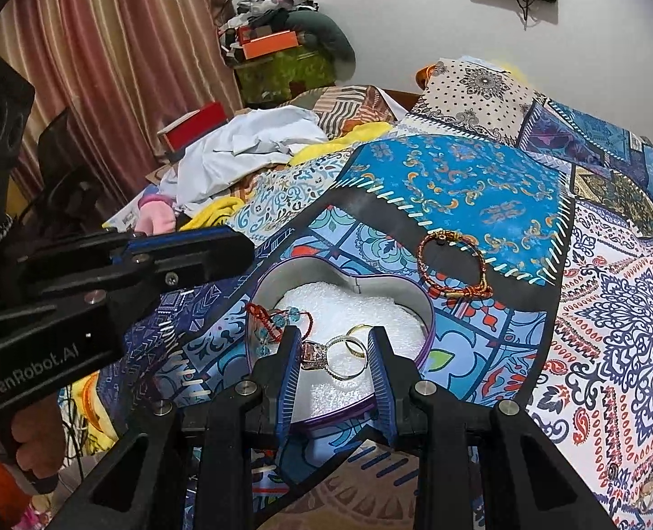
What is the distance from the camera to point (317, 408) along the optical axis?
0.110 metres

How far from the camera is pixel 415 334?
0.136 meters

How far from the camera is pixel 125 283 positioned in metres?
0.069

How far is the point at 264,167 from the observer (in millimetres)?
609

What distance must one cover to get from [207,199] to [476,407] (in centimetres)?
65.6

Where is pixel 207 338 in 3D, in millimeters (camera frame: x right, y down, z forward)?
(-83, 51, 178)

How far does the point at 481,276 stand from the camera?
173 mm

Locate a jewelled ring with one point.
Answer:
(316, 352)

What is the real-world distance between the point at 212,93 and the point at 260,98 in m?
0.312

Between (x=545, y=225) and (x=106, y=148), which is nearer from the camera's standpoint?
(x=545, y=225)

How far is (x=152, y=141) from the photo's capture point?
51.08 inches

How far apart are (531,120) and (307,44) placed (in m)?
1.295

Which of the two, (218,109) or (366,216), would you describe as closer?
(366,216)

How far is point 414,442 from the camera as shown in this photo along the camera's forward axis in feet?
0.211

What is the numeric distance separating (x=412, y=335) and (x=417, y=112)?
1.658 feet

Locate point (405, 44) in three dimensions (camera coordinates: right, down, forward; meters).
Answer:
(0.409, -1.161, 1.092)

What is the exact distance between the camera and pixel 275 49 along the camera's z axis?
1.090 metres

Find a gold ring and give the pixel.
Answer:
(357, 339)

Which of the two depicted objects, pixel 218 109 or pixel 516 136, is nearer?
pixel 516 136

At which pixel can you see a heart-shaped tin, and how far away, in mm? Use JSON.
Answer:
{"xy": [397, 286], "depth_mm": 150}
